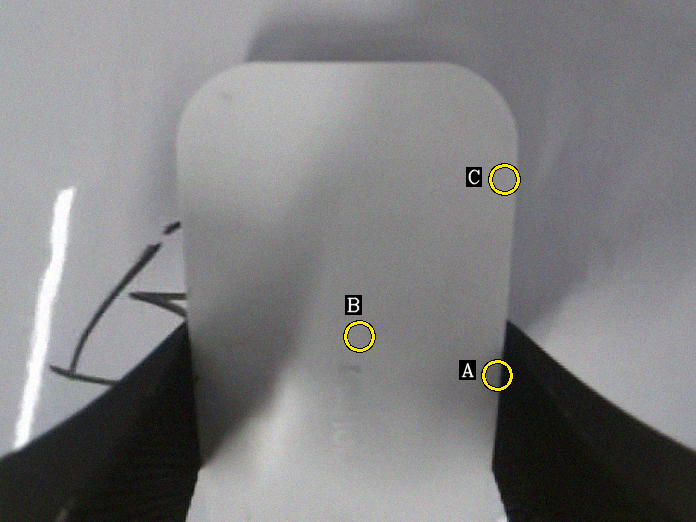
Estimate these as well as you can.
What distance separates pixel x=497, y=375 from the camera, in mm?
102

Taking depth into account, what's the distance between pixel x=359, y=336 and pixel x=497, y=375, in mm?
27

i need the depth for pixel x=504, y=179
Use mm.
97

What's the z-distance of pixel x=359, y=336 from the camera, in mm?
103

